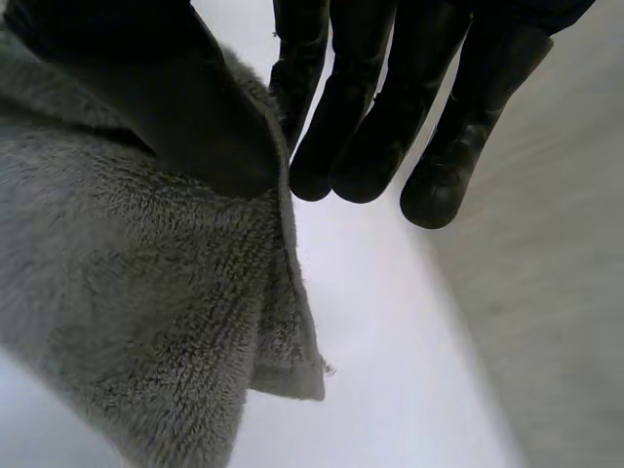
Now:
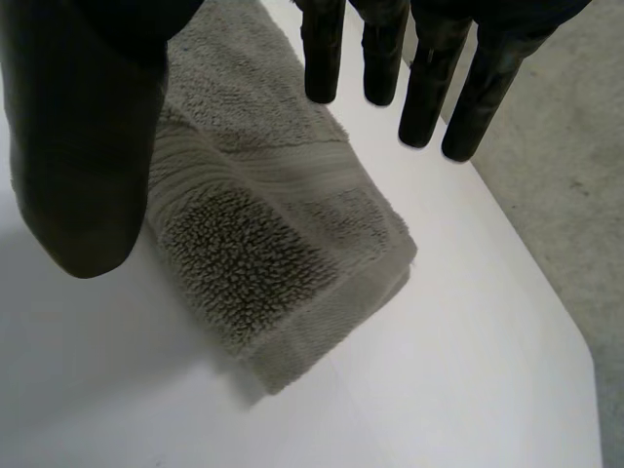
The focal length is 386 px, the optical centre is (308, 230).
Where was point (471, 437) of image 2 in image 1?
out of view
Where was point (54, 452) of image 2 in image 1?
out of view
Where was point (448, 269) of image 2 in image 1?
out of view
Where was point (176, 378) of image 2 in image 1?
out of view
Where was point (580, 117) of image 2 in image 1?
[587, 371]
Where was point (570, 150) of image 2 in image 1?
[576, 400]
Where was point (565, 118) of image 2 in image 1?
[572, 366]
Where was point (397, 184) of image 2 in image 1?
[355, 440]
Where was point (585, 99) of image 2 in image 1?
[593, 355]
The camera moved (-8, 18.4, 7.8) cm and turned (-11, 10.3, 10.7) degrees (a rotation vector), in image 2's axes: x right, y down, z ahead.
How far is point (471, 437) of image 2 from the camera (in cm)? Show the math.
Match in image 1: out of view, so can't triangulate
Depth by eye ≈ 26.9 cm
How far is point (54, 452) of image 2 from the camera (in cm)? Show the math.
Match in image 1: out of view, so can't triangulate
Depth by eye ≈ 12.1 cm
